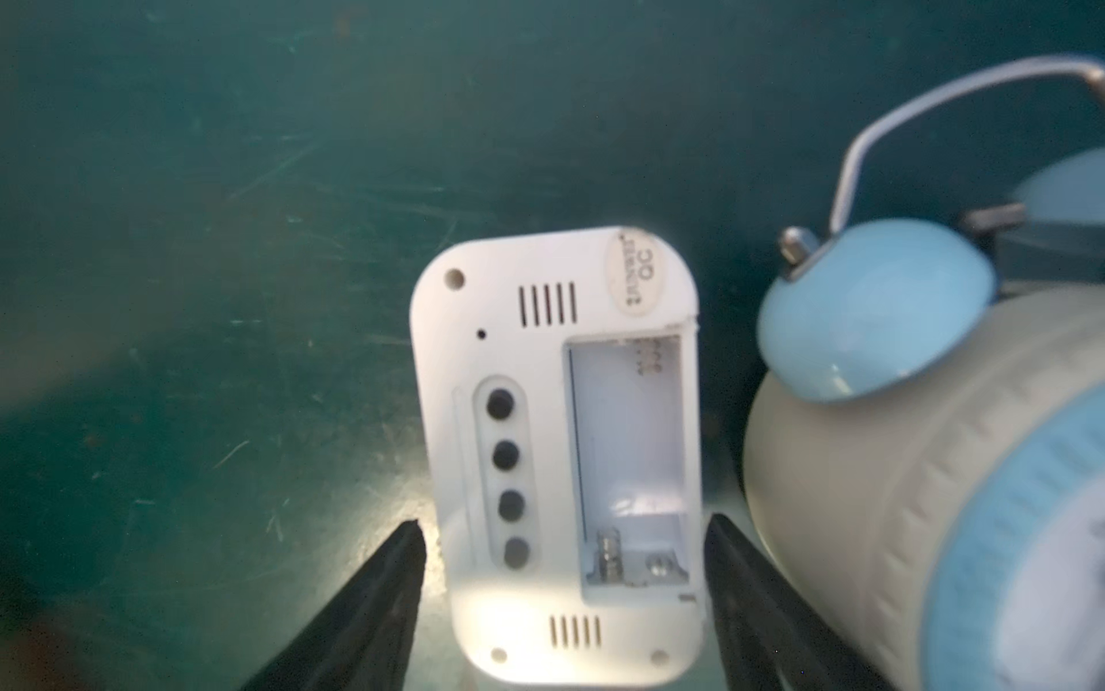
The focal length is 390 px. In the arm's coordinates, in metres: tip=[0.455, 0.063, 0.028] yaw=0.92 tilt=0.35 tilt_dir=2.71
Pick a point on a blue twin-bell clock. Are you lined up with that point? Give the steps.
Blue twin-bell clock: at (933, 478)
Spot straight below the gripper: (571, 561)
Gap right in the picture ≈ 0.047 m
Gap up in the picture ≈ 0.039 m
Picture right, in the arm's axes = (cos(yaw), sin(yaw)) = (cos(0.92), sin(0.92)) = (0.606, 0.796)
Picture up, in the arm's axes = (-sin(yaw), cos(yaw)) = (-0.796, 0.606)
Move = gap right * picture right + gap up * picture up = 0.047 * (0.606, 0.796) + 0.039 * (-0.796, 0.606) = (-0.003, 0.061) m
Goal = tip + move = (0.455, 0.063) + (-0.003, 0.061) = (0.452, 0.124) m
Distance to move = sqrt((-0.003)^2 + 0.061^2) = 0.061 m
Lined up (within 0.02 m)? 0.061 >= 0.02, so no
